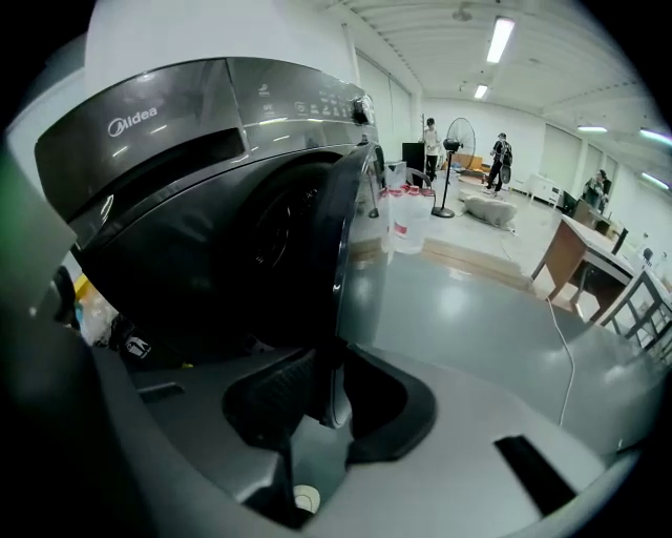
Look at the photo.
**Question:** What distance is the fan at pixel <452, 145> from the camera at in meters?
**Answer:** 1.59 m.

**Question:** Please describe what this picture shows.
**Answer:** A wide-angle view from a gripper shows its black fingers at the door of a dark Midea front-loading machine, with people, a fan and furniture in a bright white room behind.

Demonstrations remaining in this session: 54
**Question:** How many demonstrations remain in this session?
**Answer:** 54 demonstrations

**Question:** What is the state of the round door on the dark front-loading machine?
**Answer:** Open

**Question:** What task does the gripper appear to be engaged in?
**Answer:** Moving the appliance's door

